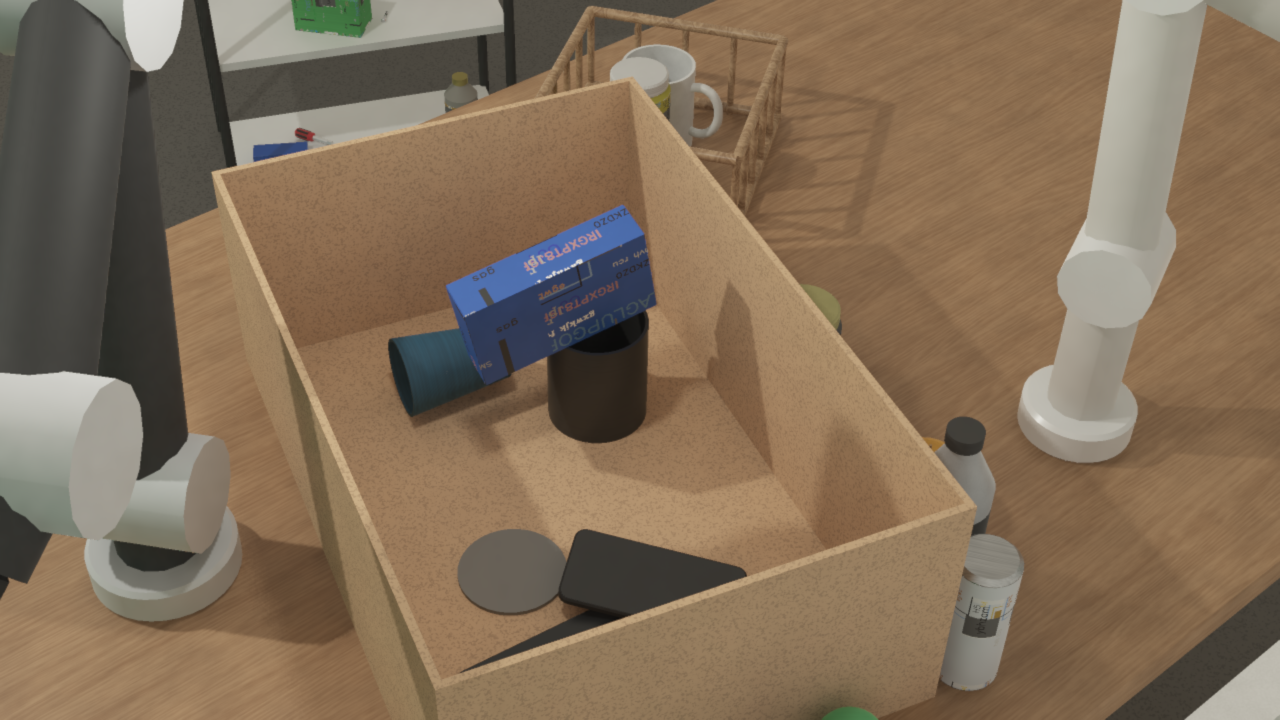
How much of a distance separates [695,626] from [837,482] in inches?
11.35

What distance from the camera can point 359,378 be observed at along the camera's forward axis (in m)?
1.581

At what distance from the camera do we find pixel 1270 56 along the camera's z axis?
2042 millimetres

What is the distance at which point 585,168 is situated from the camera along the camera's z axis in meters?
1.619

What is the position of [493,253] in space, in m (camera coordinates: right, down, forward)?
(-0.143, -0.104, 1.638)

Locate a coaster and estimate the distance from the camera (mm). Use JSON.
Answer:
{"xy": [511, 572], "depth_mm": 1402}

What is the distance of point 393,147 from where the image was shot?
1510 millimetres

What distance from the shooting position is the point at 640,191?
1.625 meters

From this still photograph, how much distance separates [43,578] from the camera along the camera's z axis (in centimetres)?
139.7

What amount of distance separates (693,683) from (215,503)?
17.30 inches

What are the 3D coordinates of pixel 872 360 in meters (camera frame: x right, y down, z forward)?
(0.225, 0.000, 1.617)

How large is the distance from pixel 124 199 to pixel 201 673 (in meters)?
0.392

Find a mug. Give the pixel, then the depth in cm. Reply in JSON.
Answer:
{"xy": [601, 383], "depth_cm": 147.3}

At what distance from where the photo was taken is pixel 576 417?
1506mm

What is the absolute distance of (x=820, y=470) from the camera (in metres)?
1.399

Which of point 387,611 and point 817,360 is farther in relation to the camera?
point 817,360

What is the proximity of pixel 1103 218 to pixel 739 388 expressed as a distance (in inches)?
13.97

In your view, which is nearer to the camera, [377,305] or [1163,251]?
[1163,251]

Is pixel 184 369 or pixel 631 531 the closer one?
pixel 631 531
